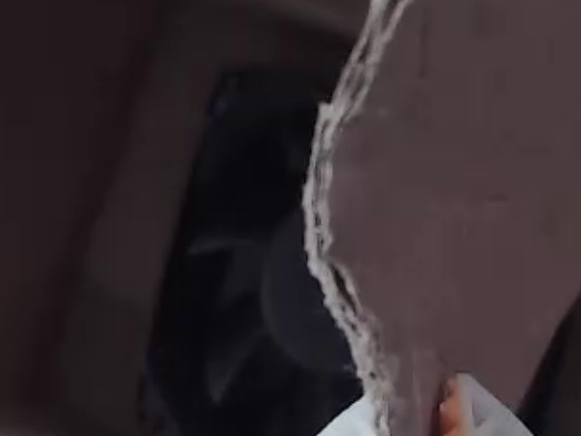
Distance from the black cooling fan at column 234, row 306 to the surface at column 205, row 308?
7 millimetres
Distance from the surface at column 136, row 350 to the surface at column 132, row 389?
11 millimetres
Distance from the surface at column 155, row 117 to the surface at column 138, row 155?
12 millimetres
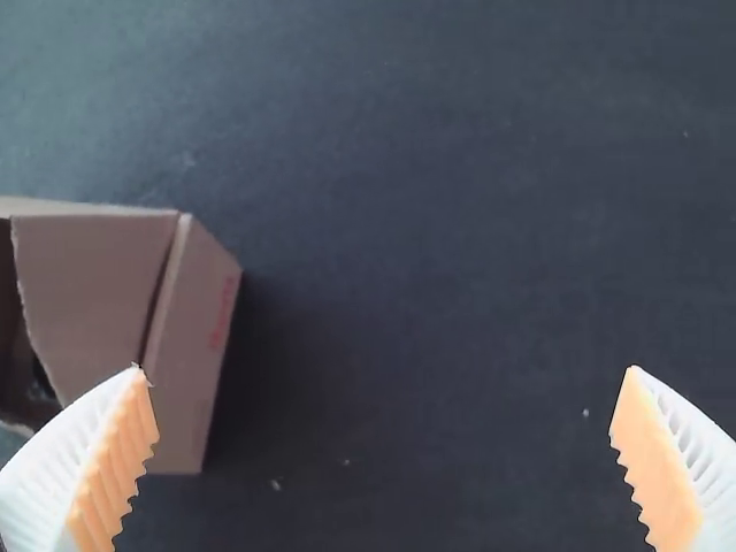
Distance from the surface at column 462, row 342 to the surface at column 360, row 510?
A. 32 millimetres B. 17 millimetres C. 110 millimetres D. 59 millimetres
C
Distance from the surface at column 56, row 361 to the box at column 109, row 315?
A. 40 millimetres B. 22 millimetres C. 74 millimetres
A
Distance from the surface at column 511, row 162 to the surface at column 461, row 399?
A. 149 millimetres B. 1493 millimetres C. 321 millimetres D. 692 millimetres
A
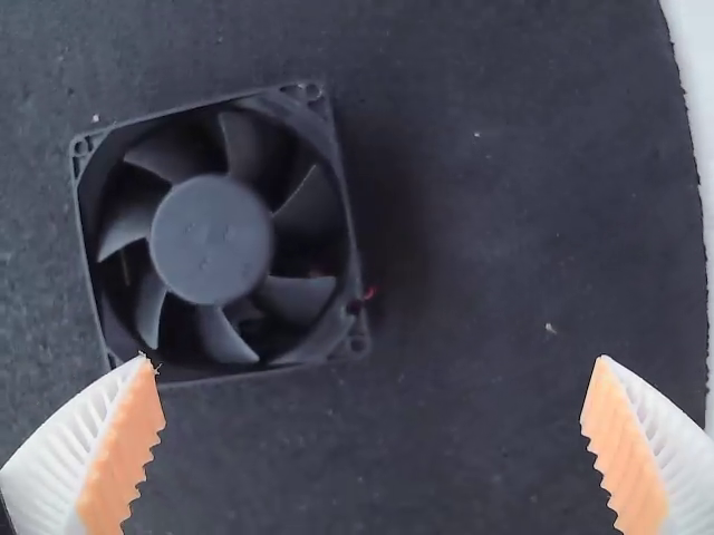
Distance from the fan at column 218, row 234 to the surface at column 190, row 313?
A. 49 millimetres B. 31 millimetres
B
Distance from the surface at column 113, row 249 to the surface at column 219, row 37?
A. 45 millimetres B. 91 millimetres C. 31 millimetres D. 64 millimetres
B
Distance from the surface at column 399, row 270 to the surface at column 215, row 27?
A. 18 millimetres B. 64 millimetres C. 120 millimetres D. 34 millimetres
C
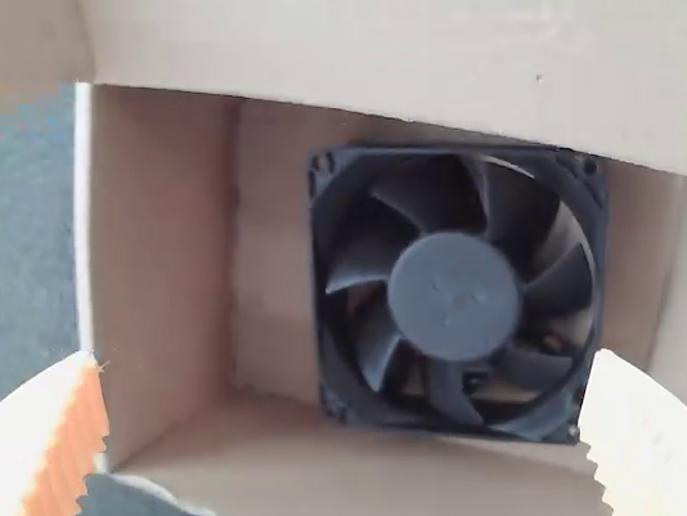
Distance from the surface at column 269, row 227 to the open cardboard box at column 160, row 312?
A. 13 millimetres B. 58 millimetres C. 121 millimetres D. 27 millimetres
B
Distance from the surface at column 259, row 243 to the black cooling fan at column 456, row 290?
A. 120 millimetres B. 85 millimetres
B
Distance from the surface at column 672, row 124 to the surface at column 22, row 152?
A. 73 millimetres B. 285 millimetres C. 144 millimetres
B
